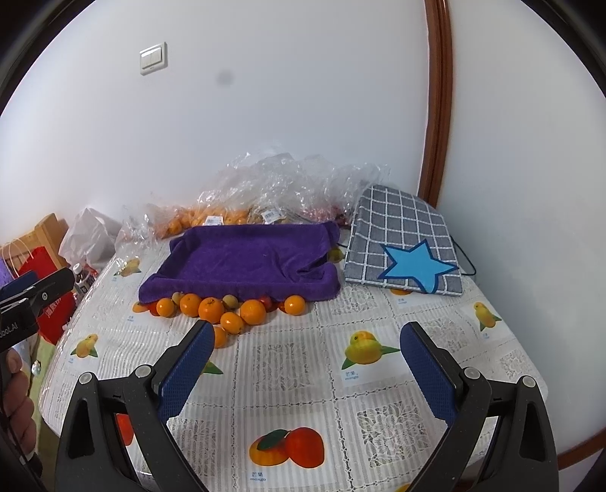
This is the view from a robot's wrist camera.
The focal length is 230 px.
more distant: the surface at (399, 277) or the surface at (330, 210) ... surface at (330, 210)
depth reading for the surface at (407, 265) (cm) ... 42
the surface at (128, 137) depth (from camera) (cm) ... 49
